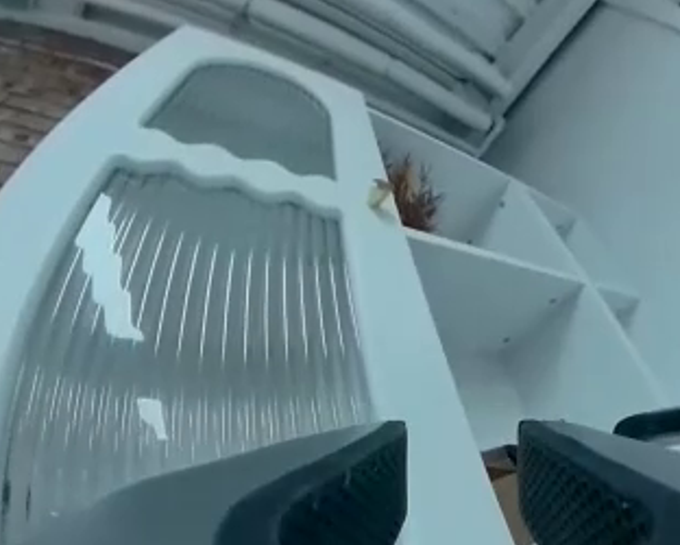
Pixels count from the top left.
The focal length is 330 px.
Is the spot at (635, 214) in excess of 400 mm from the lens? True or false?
true

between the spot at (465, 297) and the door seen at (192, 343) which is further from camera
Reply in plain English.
Comparing the spot at (465, 297) with the door seen at (192, 343), the object at greater depth is the spot at (465, 297).

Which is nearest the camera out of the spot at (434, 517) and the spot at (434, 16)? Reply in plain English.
Between the spot at (434, 517) and the spot at (434, 16), the one that comes first in depth is the spot at (434, 517).

